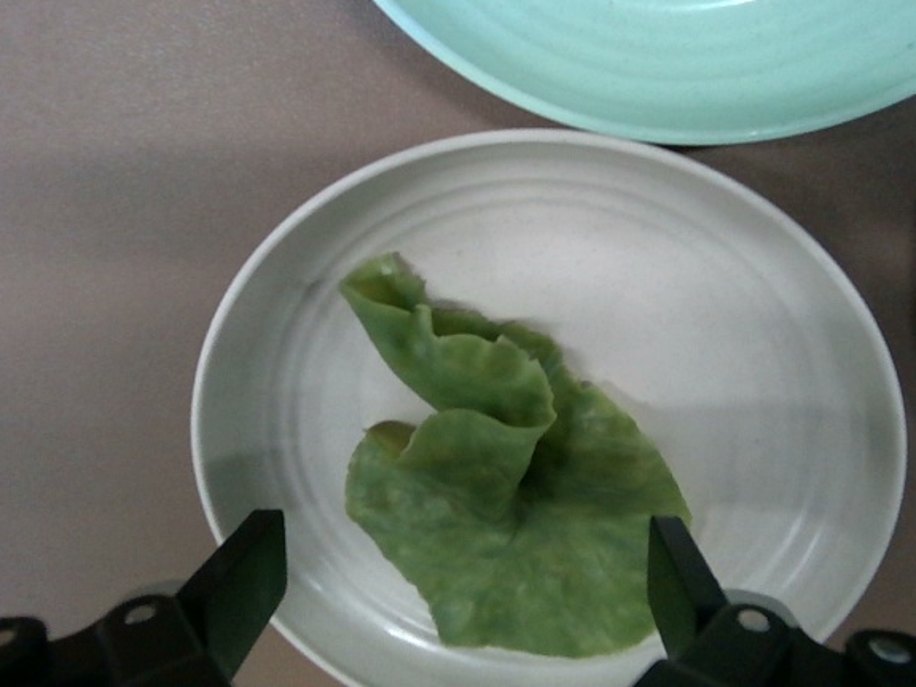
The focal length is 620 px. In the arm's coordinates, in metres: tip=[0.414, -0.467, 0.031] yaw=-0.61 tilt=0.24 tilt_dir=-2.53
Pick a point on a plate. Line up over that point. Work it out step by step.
Plate: pixel (684, 295)
Going straight down, the gripper lands at: (476, 502)
Offset right in the picture ≈ 0.058 m
Offset up in the picture ≈ 0.060 m
Picture right, in the arm's axes = (cos(yaw), sin(yaw)) = (cos(-0.61), sin(-0.61)) = (0.820, -0.573)
Picture up, in the arm's axes = (-sin(yaw), cos(yaw)) = (0.573, 0.820)
Move = offset right * picture right + offset up * picture up = 0.058 * (0.820, -0.573) + 0.060 * (0.573, 0.820) = (0.082, 0.016) m
Goal = tip + move = (0.414, -0.467) + (0.082, 0.016) = (0.496, -0.451) m
Distance to move = sqrt(0.082^2 + 0.016^2) = 0.084 m
Lined up already (within 0.02 m)? 0.084 >= 0.02, so no
